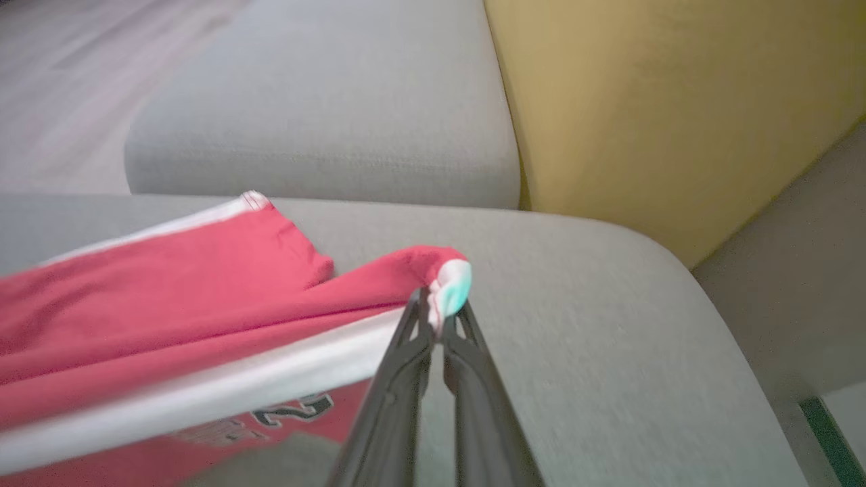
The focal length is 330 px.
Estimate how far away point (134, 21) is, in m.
1.45
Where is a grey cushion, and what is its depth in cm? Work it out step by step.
Location: (338, 103)
Endpoints: (158, 93), (506, 104)
Span in the image = sqrt((506 - 158)**2 + (104 - 93)**2) = 348 px
Real span ~ 51.2 cm
Distance = focal length * real span / span in the image = 330 * 51.2 / 348 = 48.6 cm
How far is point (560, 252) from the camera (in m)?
0.32
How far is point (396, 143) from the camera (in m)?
0.43
